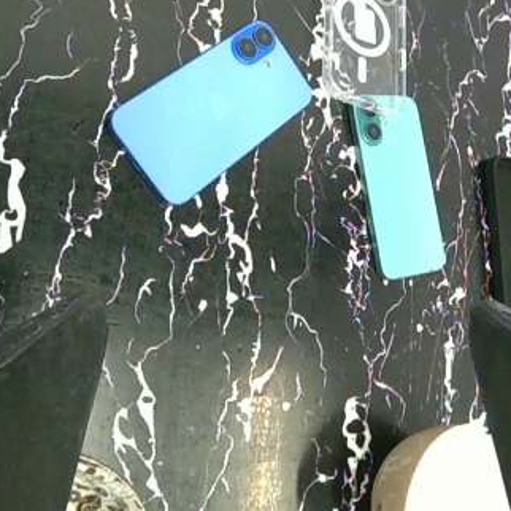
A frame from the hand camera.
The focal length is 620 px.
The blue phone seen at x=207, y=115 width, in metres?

About 0.071 m.

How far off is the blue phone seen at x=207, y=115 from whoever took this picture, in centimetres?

The camera is 40.7 cm from the blue phone seen at x=207, y=115.

